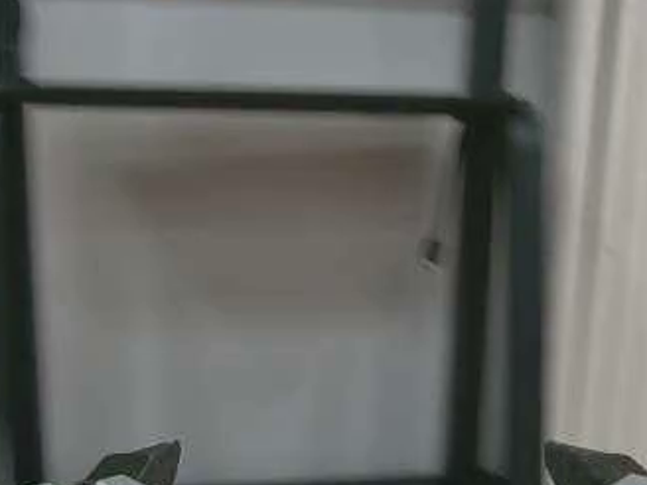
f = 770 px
Guess how far the point at column 484, row 111 is from the lens. I need it in m. Leave out the unit.
Answer:
0.722
Guess how far the point at column 618, row 154 is from the lens. I need it in m. Leave out the unit.
Answer:
0.878
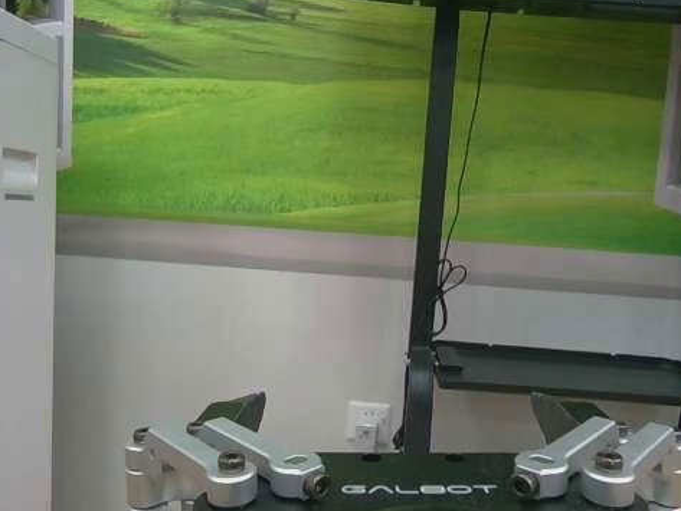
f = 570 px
Guess how far the point at column 622, row 390 is from the lens. I need it in m. Leave out the unit.
Answer:
0.800
Guess how far the point at column 652, row 134 is from the lens. I need it in m. Leave out the unit.
Answer:
1.048
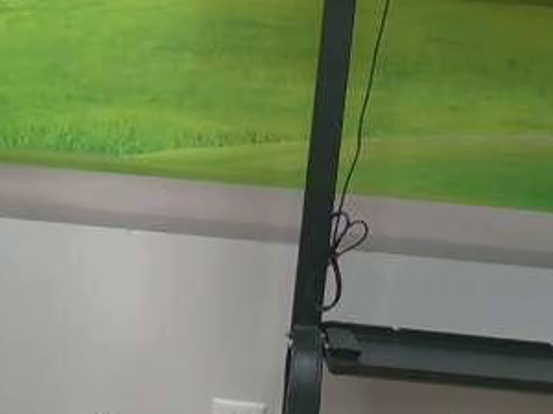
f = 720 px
Guess how far the point at column 218, row 253 is from the lens. I need it in m. Leave out the unit.
Answer:
1.135
Guess how far the point at column 419, row 306 is from the lens. I need it in m. Leave out the unit.
Answer:
1.128
